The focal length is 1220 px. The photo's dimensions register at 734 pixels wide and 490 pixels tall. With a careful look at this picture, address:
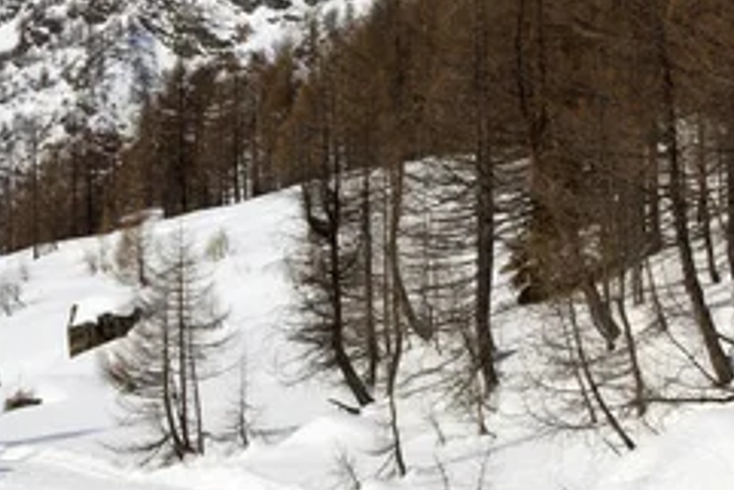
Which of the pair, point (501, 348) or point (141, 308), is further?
point (141, 308)

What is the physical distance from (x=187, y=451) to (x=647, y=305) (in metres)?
15.1

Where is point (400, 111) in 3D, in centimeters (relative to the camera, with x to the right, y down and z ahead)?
(83, -333, 3006)

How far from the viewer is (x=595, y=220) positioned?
20.2 m

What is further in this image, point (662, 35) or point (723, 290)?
point (723, 290)

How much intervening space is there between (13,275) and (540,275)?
61503 millimetres

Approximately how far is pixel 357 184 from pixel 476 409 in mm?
9741

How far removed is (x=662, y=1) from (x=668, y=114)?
1636 millimetres

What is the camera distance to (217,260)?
60078 mm

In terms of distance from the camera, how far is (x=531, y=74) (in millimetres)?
24672

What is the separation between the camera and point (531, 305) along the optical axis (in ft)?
99.3

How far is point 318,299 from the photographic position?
34.2m

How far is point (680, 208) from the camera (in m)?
16.0

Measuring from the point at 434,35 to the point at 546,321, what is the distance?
28.3ft

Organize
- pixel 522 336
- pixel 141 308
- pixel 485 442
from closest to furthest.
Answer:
pixel 485 442, pixel 522 336, pixel 141 308

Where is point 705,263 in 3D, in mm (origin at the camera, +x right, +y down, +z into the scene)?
(7587, 394, 27419)

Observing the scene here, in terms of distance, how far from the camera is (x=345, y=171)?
32910 millimetres

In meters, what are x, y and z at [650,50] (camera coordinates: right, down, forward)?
(4.26, -2.94, 18.24)

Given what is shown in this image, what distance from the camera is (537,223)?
25.4 metres

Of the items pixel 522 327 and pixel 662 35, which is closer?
pixel 662 35

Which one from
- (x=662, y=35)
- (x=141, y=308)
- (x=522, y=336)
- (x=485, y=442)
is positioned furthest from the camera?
(x=141, y=308)

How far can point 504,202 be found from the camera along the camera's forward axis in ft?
85.2

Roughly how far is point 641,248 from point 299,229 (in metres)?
38.5
